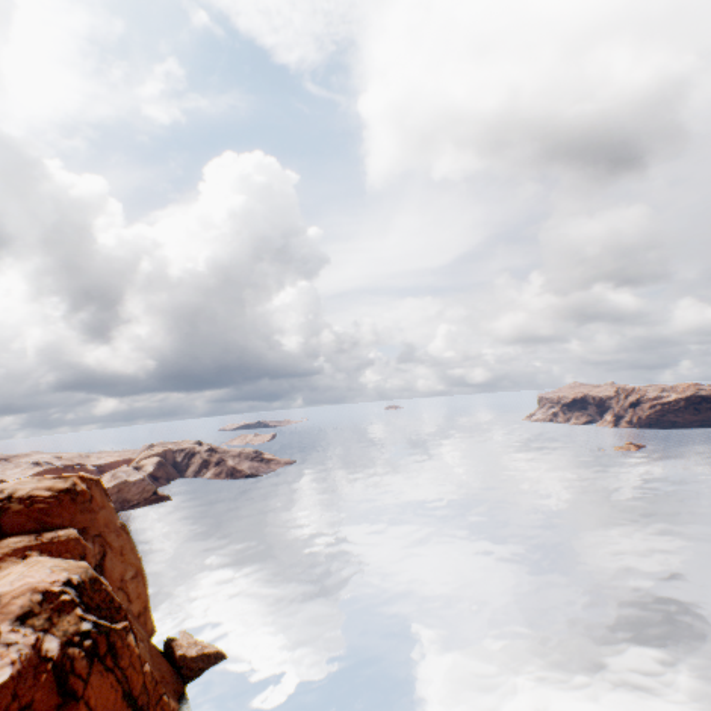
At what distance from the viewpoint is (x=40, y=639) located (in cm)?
2668

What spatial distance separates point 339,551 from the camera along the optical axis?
7566 centimetres

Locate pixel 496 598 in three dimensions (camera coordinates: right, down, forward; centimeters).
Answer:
(1654, 2895, 5607)

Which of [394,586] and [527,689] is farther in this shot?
[394,586]

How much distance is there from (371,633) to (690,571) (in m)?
40.5

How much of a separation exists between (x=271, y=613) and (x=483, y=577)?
2739 centimetres

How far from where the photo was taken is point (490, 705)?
1496 inches

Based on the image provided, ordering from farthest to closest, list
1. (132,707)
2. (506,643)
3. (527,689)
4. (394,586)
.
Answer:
1. (394,586)
2. (506,643)
3. (527,689)
4. (132,707)

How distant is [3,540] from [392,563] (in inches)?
1886

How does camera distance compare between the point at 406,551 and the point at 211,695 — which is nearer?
the point at 211,695

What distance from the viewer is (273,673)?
145 feet

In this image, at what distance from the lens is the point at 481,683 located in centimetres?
4089

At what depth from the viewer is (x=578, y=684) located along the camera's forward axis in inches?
1565

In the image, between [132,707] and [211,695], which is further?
[211,695]

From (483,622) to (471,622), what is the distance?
1262mm

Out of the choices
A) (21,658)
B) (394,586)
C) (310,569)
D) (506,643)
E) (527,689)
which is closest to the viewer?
(21,658)

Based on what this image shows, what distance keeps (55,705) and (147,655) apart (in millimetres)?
19114

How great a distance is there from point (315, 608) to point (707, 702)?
38.0m

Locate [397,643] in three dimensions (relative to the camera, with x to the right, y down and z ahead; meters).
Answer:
(4.14, 29.63, 48.01)

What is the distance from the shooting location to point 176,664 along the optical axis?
145 feet

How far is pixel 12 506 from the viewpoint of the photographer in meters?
43.8

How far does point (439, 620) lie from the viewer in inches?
2042

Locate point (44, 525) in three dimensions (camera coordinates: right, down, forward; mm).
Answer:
(-29680, 16491, 44662)
